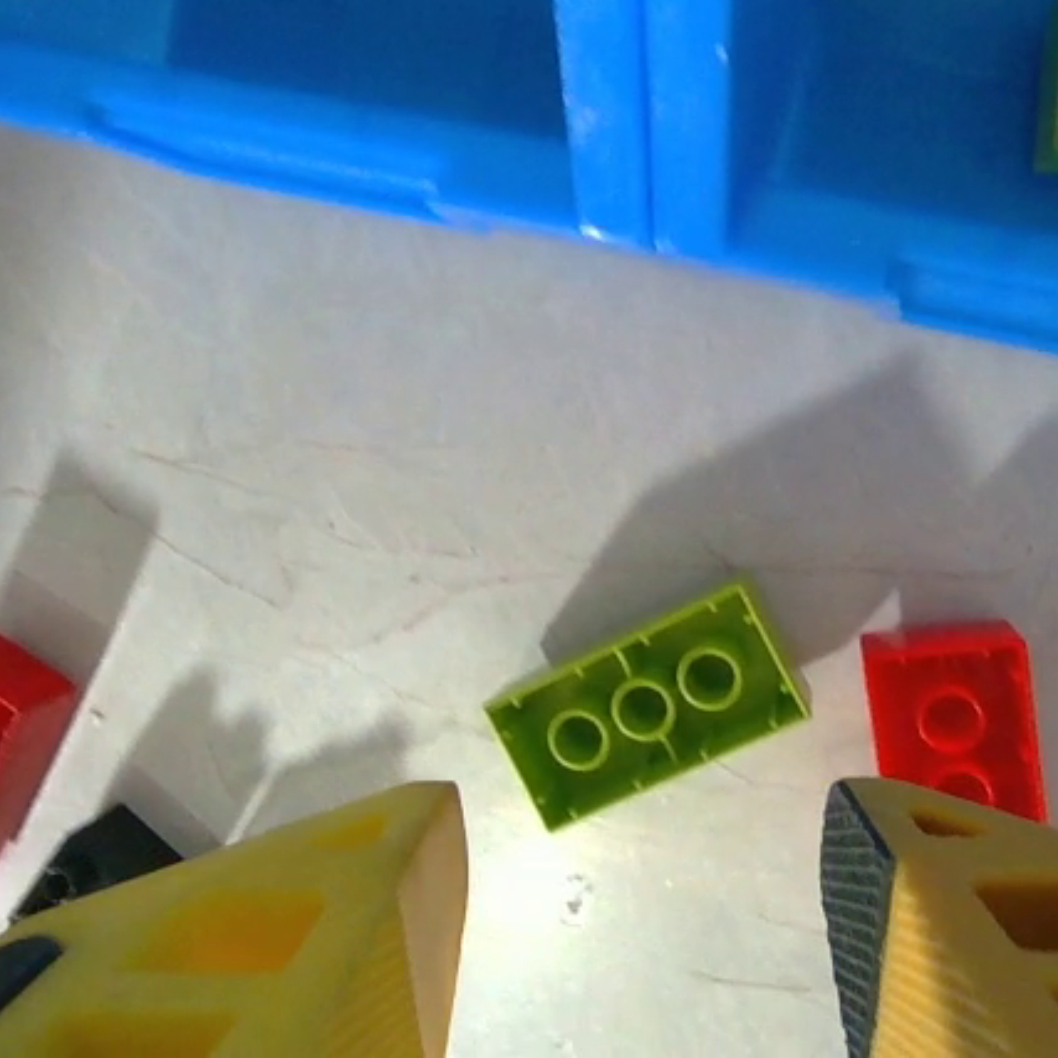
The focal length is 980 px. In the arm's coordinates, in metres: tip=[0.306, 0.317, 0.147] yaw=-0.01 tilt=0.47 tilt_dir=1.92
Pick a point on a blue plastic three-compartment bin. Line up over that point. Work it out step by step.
Blue plastic three-compartment bin: at (605, 92)
Where the gripper would land: (736, 619)
Offset right in the image ≈ -0.013 m
Offset up in the image ≈ 0.088 m
Image right, in the arm's axes = (cos(yaw), sin(yaw)) = (cos(-0.01), sin(-0.01)) = (1.000, -0.010)
Image up, in the arm's axes = (-sin(yaw), cos(yaw)) = (0.010, 1.000)
Move = offset right * image right + offset up * image up = -0.013 * (1.000, -0.010) + 0.088 * (0.010, 1.000) = (-0.012, 0.088) m
Goal = tip + move = (0.306, 0.317) + (-0.012, 0.088) = (0.294, 0.405) m
Distance to move = sqrt((-0.012)^2 + 0.088^2) = 0.089 m
Lined up to begin with (within 0.02 m)? 0.089 >= 0.02, so no
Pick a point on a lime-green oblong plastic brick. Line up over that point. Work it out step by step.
Lime-green oblong plastic brick: at (647, 732)
Where the gripper would land: (736, 619)
Offset right in the image ≈ -0.019 m
Offset up in the image ≈ -0.023 m
Image right, in the arm's axes = (cos(yaw), sin(yaw)) = (cos(-0.01), sin(-0.01)) = (1.000, -0.010)
Image up, in the arm's axes = (-sin(yaw), cos(yaw)) = (0.010, 1.000)
Move = offset right * image right + offset up * image up = -0.019 * (1.000, -0.010) + (-0.023) * (0.010, 1.000) = (-0.019, -0.023) m
Goal = tip + move = (0.306, 0.317) + (-0.019, -0.023) = (0.287, 0.294) m
Distance to move = sqrt((-0.019)^2 + (-0.023)^2) = 0.030 m
Lined up to begin with (within 0.02 m)? 0.030 >= 0.02, so no
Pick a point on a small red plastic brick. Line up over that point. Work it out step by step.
Small red plastic brick: at (952, 717)
Where the gripper would land: (736, 619)
Offset right in the image ≈ 0.044 m
Offset up in the image ≈ -0.018 m
Image right, in the arm's axes = (cos(yaw), sin(yaw)) = (cos(-0.01), sin(-0.01)) = (1.000, -0.010)
Image up, in the arm's axes = (-sin(yaw), cos(yaw)) = (0.010, 1.000)
Move = offset right * image right + offset up * image up = 0.044 * (1.000, -0.010) + (-0.018) * (0.010, 1.000) = (0.044, -0.018) m
Goal = tip + move = (0.306, 0.317) + (0.044, -0.018) = (0.350, 0.299) m
Distance to move = sqrt(0.044^2 + (-0.018)^2) = 0.048 m
Lined up to begin with (within 0.02 m)? 0.048 >= 0.02, so no
